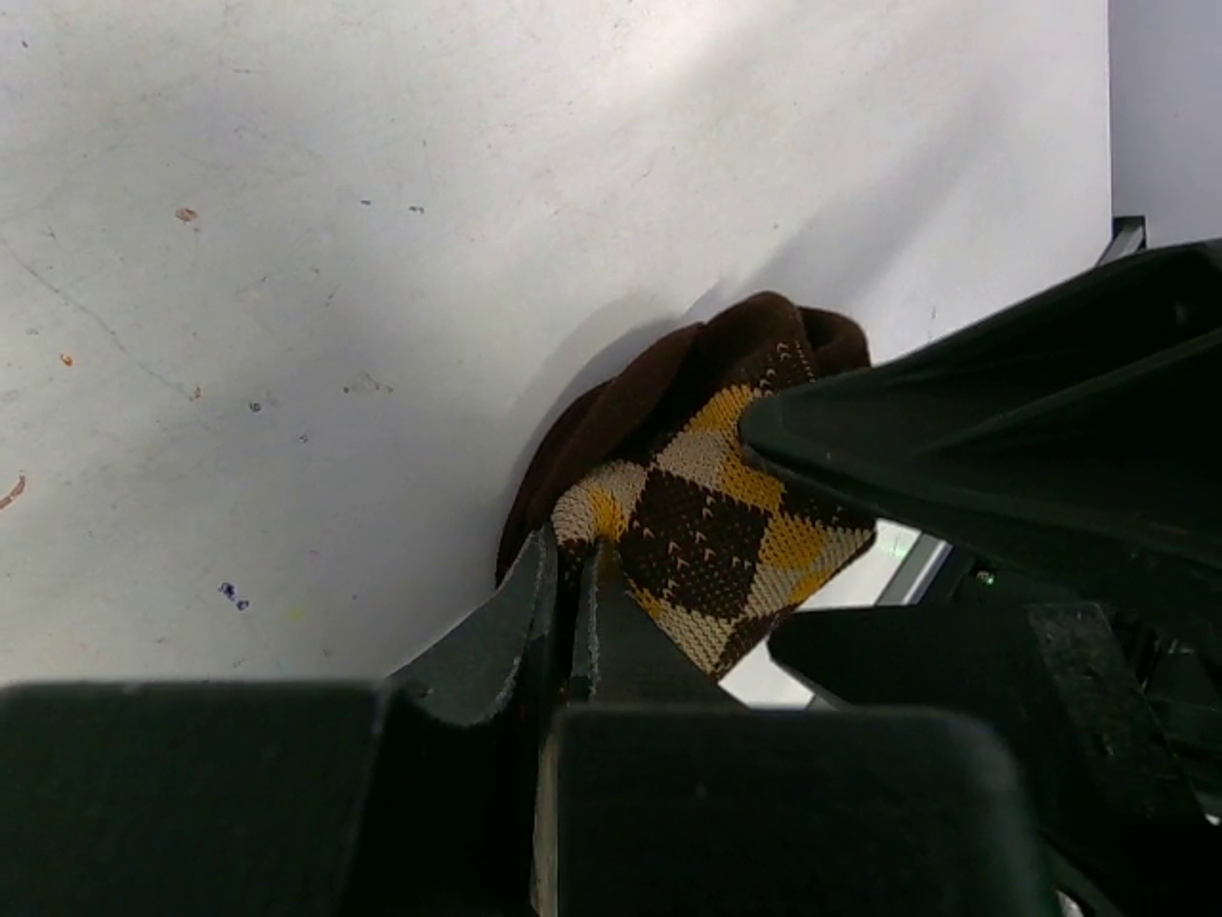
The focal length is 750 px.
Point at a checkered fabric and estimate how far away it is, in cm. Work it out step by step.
Position in the image: (728, 549)
Opposite edges: (663, 431), (791, 610)
Size in pixels = √((791 − 663)² + (610 − 431)²) = 220 px
Actual size ≈ 4.4 cm
Distance = focal length × actual size / size in pixels = 750 × 4.4 / 220 = 15.0 cm
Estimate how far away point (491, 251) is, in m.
0.15
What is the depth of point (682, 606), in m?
0.14
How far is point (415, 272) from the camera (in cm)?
13.9
